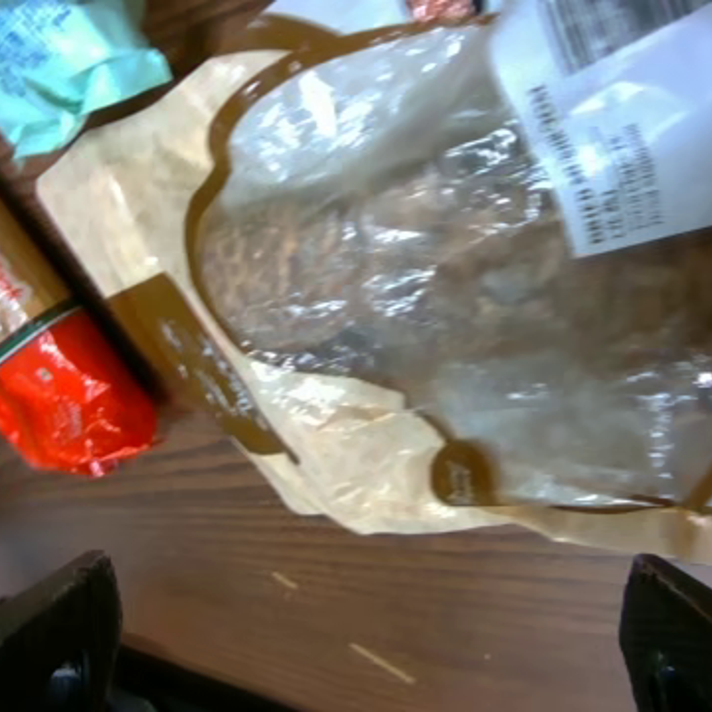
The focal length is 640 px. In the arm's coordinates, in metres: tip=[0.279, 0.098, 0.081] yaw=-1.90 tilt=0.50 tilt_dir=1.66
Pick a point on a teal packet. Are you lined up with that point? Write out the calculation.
Teal packet: pixel (54, 56)
Going straight down, the gripper lands at: (501, 358)
Offset right in the picture ≈ -0.113 m
Offset up in the picture ≈ 0.053 m
Picture right, in the arm's axes = (cos(yaw), sin(yaw)) = (cos(-1.90), sin(-1.90)) = (-0.323, -0.946)
Picture up, in the arm's axes = (-sin(yaw), cos(yaw)) = (0.946, -0.323)
Move = offset right × picture right + offset up × picture up = -0.113 × (-0.323, -0.946) + 0.053 × (0.946, -0.323) = (0.087, 0.090) m
Target = tip + move = (0.279, 0.098) + (0.087, 0.090) = (0.366, 0.188) m
Distance to move = √(0.087² + 0.090²) = 0.125 m
Lined up (within 0.02 m)? 0.125 ≥ 0.02, so no
